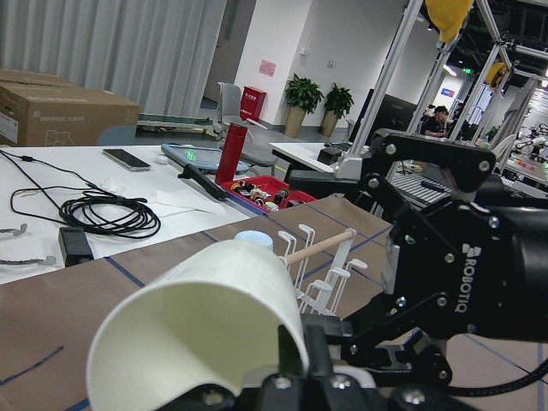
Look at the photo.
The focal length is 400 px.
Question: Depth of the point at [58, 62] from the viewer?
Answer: approximately 333.6cm

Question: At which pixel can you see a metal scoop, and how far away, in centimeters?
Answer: not visible

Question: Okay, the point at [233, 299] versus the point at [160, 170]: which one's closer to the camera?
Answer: the point at [233, 299]

